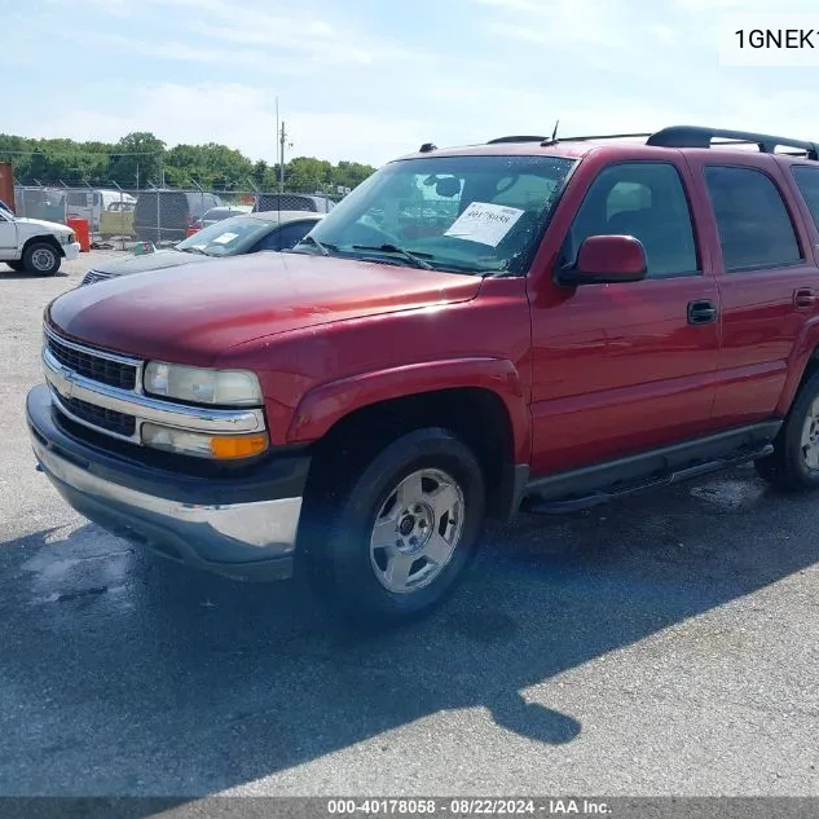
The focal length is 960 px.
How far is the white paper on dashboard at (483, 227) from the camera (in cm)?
435.5
